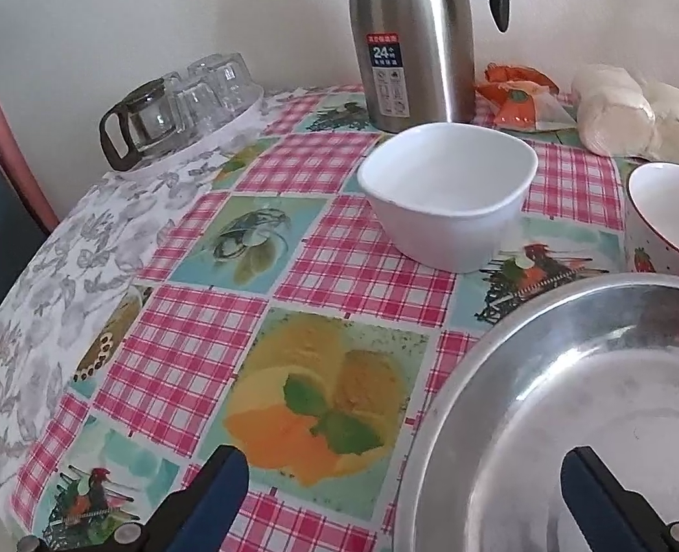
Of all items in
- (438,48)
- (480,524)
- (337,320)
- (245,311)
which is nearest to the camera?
(480,524)

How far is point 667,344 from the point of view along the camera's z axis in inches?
5.68

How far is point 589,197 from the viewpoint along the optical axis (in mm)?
284

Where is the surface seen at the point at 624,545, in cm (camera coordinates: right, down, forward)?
(6.0, 5.7, 5.4)

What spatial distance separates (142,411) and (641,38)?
2.280 feet

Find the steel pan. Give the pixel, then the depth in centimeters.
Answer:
(631, 477), 12.0 centimeters

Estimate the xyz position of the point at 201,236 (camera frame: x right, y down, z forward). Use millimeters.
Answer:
(-134, -41, 371)

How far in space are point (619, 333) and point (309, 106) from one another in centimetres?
49.5

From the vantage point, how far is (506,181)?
0.261m

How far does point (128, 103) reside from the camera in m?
0.508

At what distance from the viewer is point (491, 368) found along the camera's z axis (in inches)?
5.90

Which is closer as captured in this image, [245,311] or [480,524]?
[480,524]

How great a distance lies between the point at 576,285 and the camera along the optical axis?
16.3cm

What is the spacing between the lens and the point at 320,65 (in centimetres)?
58.9

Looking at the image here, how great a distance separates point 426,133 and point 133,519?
1.103 ft

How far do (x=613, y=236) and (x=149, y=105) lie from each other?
2.021 ft

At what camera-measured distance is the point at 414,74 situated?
1.194 ft

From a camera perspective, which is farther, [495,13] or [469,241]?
[495,13]
